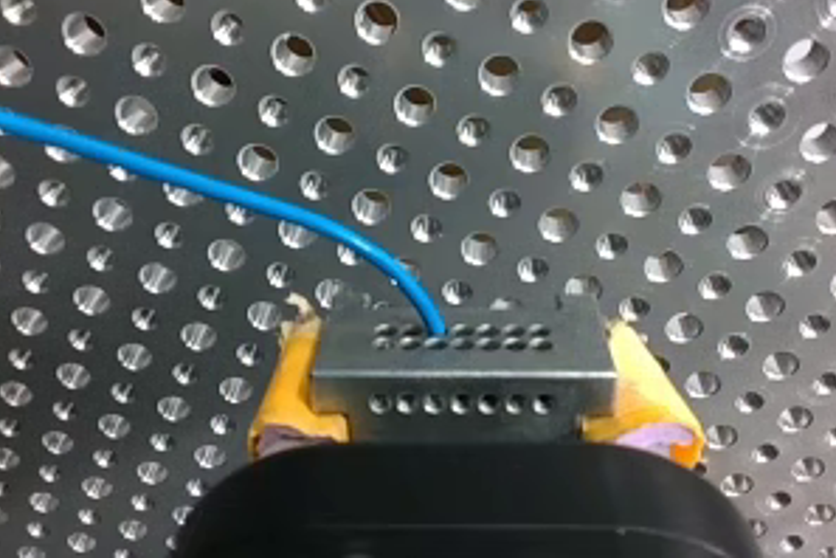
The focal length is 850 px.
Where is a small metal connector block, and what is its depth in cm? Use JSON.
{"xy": [499, 381], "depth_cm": 10.7}
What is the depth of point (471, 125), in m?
0.193
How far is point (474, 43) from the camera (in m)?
0.179
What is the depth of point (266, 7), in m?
0.177
